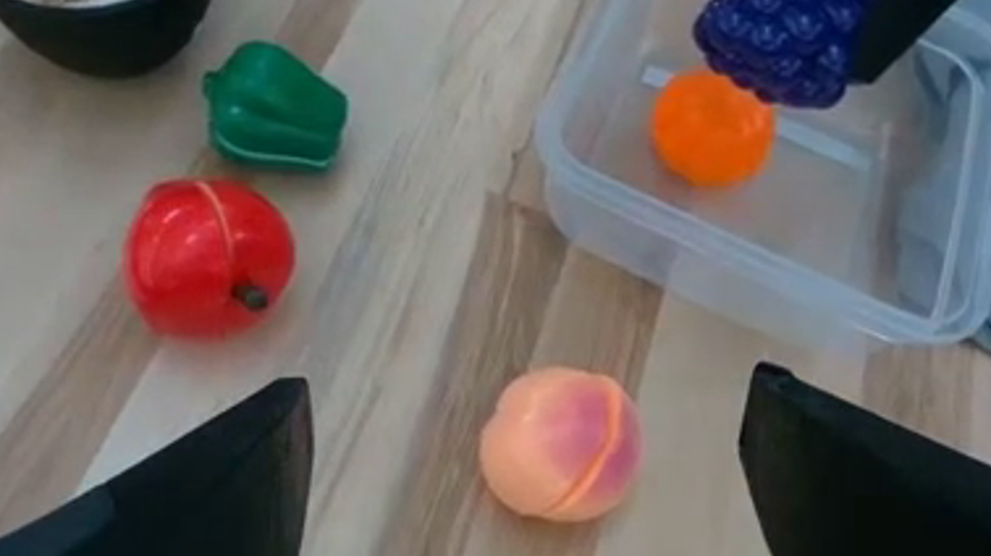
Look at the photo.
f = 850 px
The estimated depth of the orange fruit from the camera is 13.9 inches.
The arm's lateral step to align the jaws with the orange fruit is 4.0 inches right.
